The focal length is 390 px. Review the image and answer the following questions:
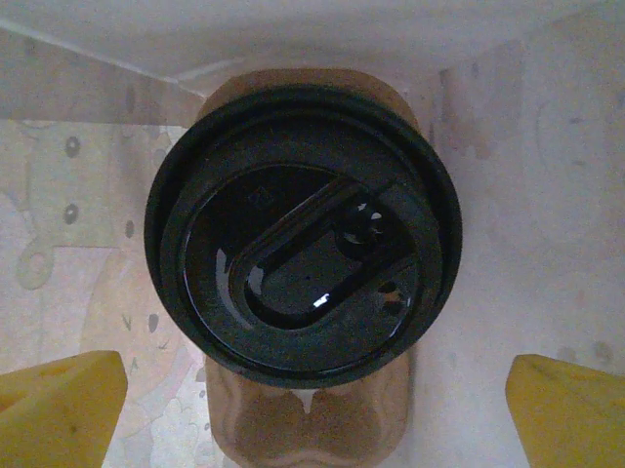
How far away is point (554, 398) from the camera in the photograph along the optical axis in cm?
7.7

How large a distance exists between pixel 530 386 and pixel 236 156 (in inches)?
3.31

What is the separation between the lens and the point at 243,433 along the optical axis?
8.63 inches

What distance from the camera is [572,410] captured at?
72mm

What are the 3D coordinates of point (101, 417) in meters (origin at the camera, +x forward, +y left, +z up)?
(0.085, 0.047, -0.041)

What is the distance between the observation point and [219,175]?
0.296ft

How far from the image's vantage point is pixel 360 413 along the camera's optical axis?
0.234m

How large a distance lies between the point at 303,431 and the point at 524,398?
0.174 m

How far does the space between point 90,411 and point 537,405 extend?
0.315 feet

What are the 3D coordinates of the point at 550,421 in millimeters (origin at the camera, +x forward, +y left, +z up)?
(78, -49, -39)

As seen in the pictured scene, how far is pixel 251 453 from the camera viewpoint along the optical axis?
21.6 cm

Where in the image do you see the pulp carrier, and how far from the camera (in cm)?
(312, 434), 22.8 cm

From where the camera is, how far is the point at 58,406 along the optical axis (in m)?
0.071

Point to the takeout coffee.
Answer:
[304, 234]

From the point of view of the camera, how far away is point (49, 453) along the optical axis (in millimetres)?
69

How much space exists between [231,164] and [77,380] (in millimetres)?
56
